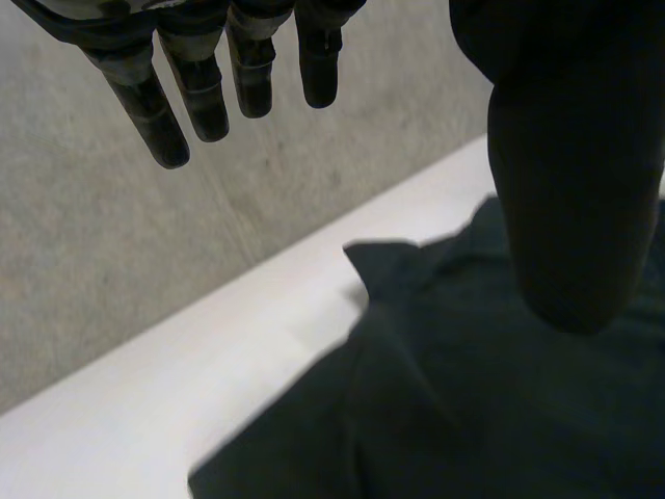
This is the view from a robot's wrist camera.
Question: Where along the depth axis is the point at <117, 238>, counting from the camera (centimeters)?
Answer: around 60.2cm

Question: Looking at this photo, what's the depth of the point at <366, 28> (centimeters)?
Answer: around 77.0cm

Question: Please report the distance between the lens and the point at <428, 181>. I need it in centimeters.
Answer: around 77.5cm

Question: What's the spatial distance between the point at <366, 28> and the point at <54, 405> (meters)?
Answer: around 0.791m

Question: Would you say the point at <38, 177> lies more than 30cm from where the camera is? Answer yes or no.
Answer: yes

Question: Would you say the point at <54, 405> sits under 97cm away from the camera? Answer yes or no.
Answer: yes

